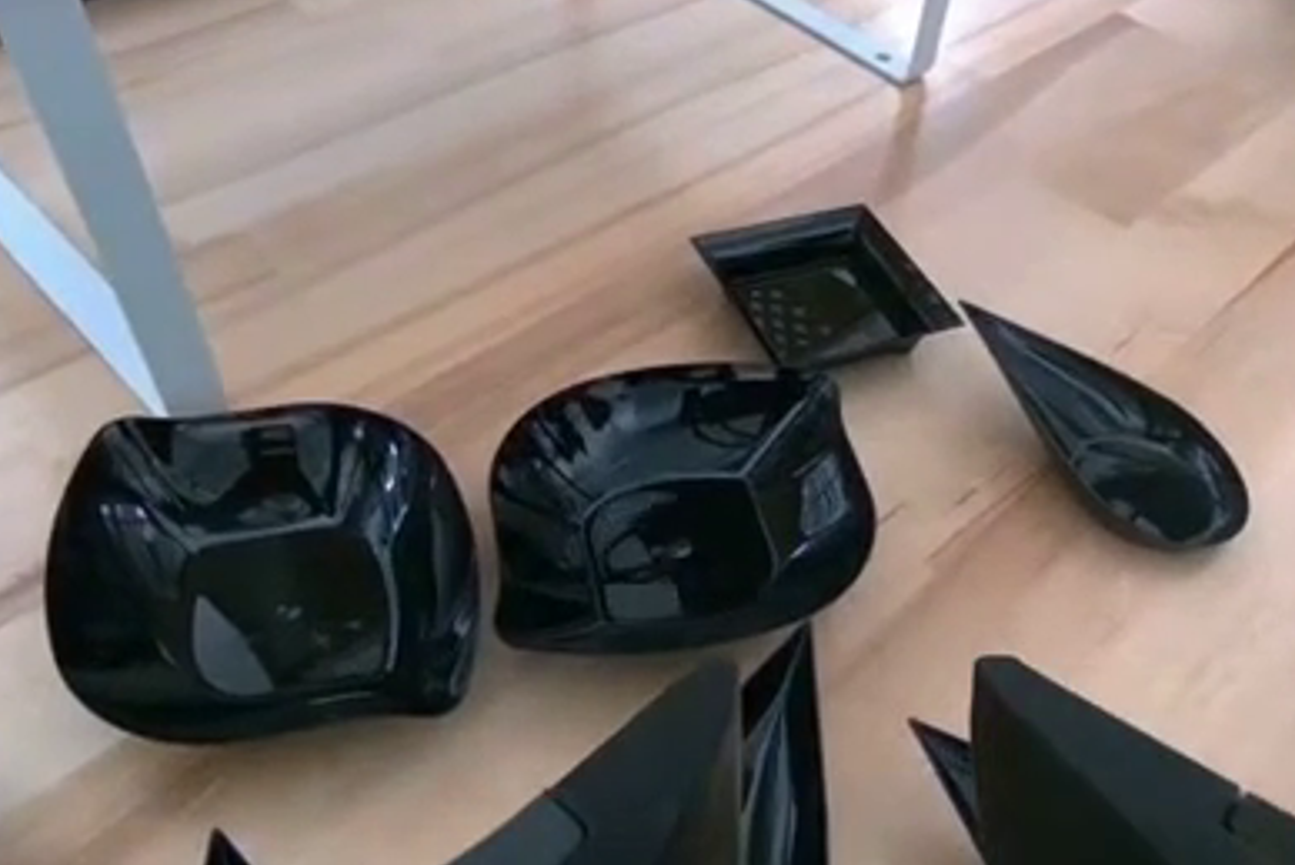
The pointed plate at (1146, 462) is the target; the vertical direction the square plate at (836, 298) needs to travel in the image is down.
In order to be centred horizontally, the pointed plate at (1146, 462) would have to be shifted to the left.
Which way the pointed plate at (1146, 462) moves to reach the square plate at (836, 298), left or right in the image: left.
